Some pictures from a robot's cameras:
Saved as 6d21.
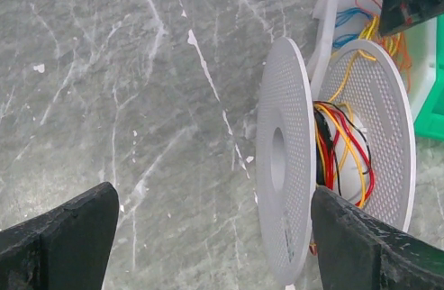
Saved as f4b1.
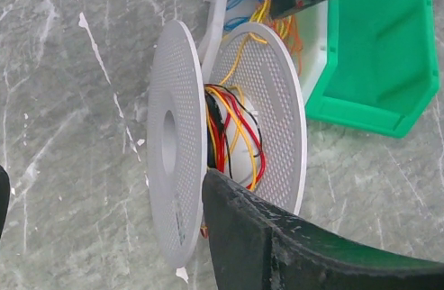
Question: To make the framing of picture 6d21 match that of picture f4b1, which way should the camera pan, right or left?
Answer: Right.

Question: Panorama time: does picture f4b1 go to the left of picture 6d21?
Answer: No.

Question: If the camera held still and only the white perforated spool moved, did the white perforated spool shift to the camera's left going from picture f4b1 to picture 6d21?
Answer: No.

